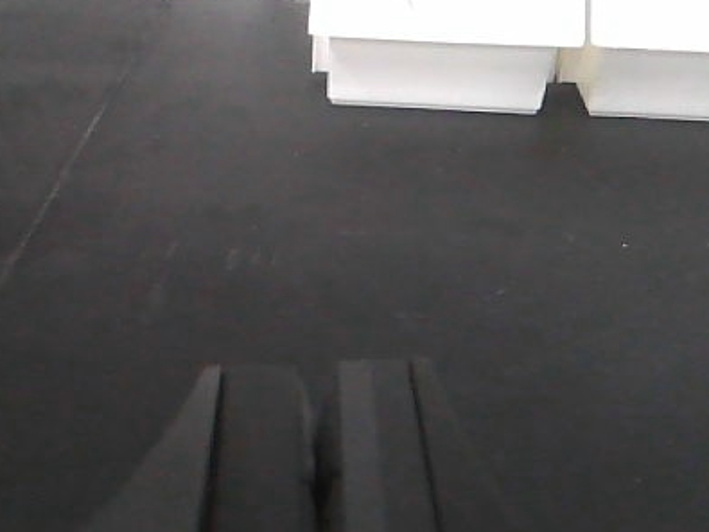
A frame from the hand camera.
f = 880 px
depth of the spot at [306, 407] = 10.3 cm.
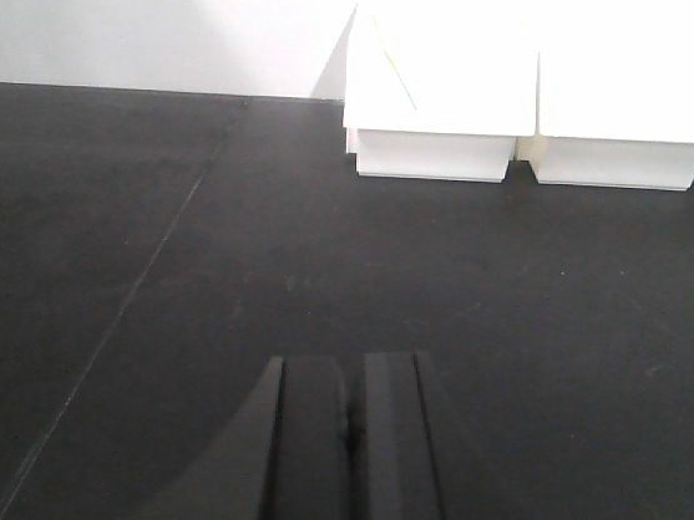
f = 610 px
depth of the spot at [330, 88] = 70.7 cm.
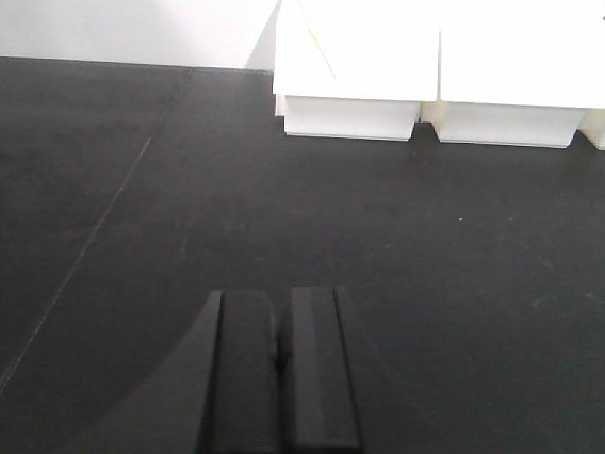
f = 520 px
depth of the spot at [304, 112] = 51.5 cm.
